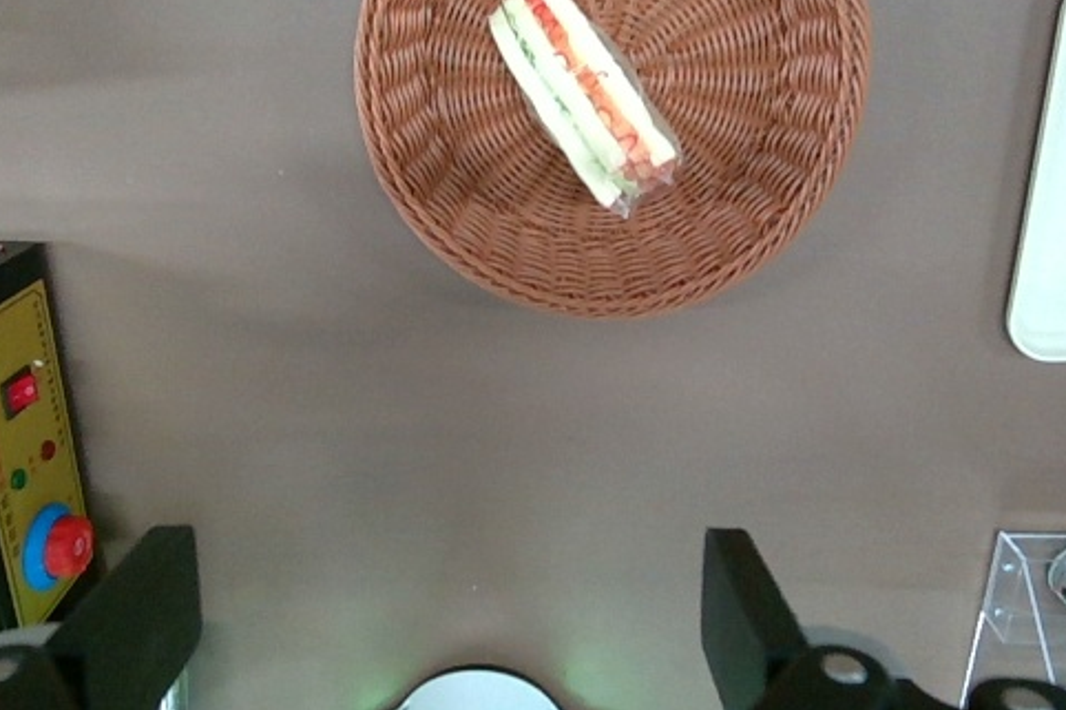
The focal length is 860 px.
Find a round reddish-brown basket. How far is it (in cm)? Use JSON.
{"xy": [450, 164], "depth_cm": 55.0}
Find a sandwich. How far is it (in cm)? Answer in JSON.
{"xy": [580, 96], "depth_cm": 45.7}
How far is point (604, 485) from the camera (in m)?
0.64
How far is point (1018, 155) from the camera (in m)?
0.55
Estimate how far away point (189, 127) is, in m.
0.56
